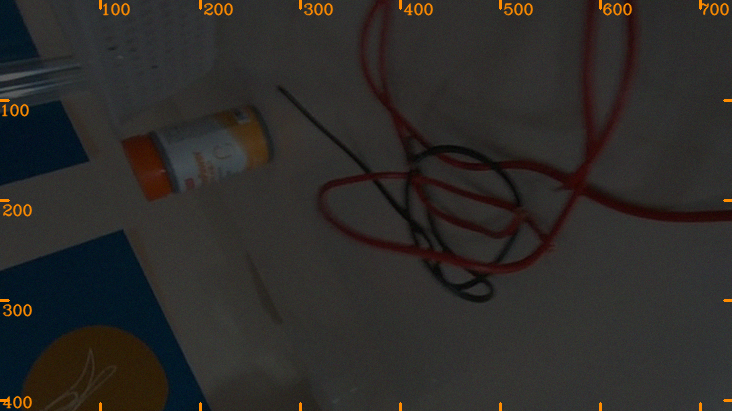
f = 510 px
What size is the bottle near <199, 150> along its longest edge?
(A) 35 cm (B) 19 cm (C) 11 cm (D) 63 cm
(C)
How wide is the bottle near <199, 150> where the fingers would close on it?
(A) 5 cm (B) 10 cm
(A)
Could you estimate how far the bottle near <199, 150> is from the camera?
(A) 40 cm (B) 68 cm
(A)
